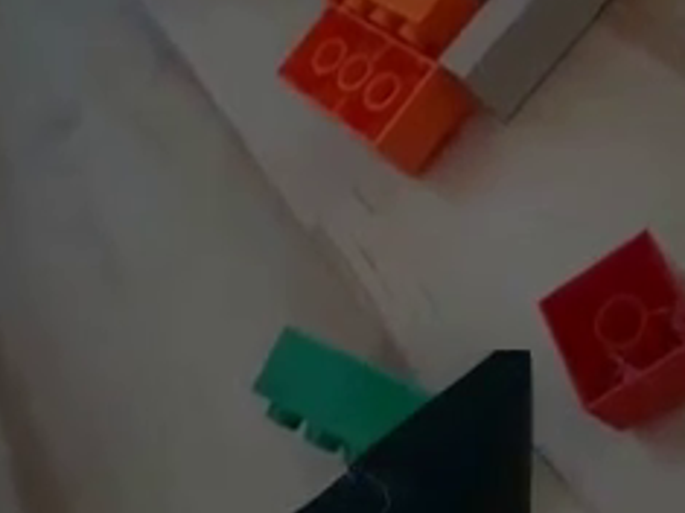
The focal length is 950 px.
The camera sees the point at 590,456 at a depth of 8.8 inches.
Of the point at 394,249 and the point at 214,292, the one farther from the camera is the point at 214,292.
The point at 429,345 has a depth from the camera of 10.7 inches.
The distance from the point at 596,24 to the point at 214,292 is 6.2 inches.
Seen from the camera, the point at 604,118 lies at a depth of 10.3 inches.
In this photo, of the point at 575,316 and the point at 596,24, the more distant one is the point at 596,24.
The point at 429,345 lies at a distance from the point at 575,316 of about 2.5 inches.
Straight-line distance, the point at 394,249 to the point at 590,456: 3.8 inches.
